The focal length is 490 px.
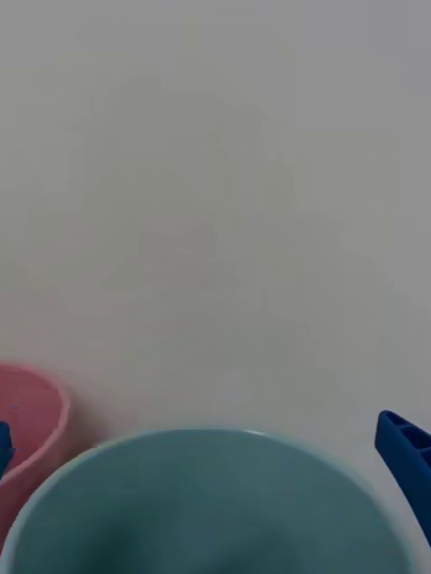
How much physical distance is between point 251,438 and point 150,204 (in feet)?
0.462

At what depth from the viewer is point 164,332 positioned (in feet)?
0.951

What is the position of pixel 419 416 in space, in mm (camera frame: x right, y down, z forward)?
(101, 65, 245)

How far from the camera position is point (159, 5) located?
0.787ft

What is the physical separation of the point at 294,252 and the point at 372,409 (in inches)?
3.57

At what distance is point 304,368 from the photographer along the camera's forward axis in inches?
10.28

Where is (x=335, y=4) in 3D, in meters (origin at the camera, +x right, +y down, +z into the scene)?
(0.051, -0.122, 0.212)

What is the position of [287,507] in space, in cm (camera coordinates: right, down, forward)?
(3.8, 11.8, 25.9)

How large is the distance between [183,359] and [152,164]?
0.114 metres

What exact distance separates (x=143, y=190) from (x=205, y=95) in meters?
0.061

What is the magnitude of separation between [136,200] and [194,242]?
0.137 feet

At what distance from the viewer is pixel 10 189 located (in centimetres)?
30.7

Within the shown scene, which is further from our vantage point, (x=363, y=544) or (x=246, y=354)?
(x=246, y=354)

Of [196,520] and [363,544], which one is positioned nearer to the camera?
[363,544]

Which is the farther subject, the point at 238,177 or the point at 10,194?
the point at 10,194

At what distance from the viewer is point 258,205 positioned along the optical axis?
247 mm

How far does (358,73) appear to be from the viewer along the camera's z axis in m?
0.215

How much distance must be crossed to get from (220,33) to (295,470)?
0.729 feet

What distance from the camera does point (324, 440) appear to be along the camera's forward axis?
0.268m

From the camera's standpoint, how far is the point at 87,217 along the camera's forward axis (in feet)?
0.951

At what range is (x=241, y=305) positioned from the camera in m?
0.266
